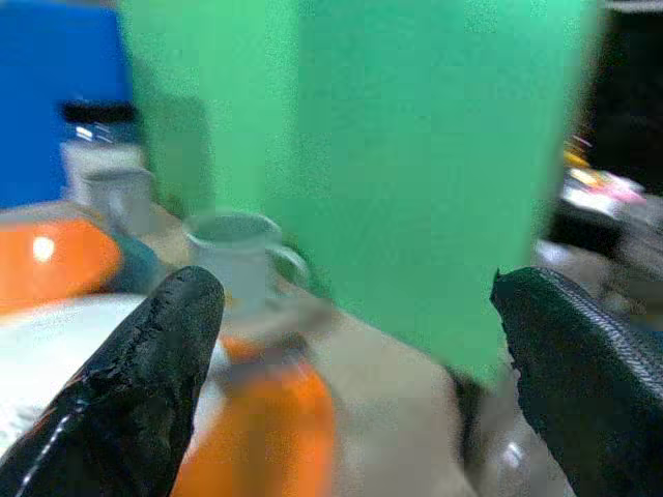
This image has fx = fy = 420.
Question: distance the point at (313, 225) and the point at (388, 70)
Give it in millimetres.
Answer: 163 mm

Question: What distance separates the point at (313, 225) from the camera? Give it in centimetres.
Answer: 41.7 cm

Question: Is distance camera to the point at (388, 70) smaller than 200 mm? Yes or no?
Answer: no

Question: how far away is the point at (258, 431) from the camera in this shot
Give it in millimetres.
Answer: 262 mm

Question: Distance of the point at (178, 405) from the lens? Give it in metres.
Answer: 0.072 m

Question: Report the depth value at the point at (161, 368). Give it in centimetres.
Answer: 6.6 cm

